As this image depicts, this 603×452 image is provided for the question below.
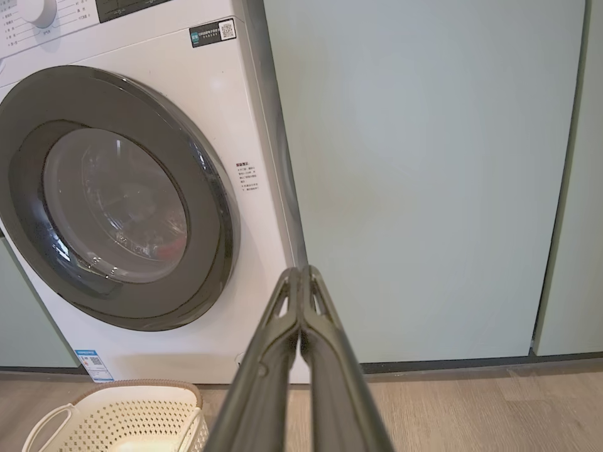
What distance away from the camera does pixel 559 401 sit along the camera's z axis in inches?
22.88

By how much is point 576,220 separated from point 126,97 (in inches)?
28.96

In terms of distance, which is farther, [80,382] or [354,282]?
[80,382]

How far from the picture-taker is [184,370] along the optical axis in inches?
28.16

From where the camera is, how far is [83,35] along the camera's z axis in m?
0.45

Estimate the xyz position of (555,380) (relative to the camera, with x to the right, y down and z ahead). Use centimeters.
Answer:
(53.6, 32.6, 62.5)

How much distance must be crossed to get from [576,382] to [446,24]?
0.73 metres

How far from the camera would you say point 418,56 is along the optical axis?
41.6cm

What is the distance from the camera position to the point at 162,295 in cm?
58.2

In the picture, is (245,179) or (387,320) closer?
(245,179)

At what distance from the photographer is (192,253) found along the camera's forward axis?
54.1cm

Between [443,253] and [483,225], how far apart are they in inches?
3.07

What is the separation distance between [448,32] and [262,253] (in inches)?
17.26

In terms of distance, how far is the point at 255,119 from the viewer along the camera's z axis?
18.20 inches

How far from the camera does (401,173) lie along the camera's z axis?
48.0 centimetres

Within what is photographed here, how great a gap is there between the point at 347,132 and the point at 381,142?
54 mm

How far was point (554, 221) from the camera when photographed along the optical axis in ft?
1.60

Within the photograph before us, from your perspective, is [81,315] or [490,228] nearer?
[490,228]

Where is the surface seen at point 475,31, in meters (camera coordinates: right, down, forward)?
(0.232, -0.261, 0.399)

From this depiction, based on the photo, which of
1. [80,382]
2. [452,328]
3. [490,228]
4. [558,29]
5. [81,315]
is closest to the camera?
[558,29]

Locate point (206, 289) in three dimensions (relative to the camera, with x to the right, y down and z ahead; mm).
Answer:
(-172, 115, 551)

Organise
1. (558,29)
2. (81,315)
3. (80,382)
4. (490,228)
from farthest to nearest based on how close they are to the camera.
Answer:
1. (80,382)
2. (81,315)
3. (490,228)
4. (558,29)

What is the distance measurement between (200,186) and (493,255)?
0.51 m
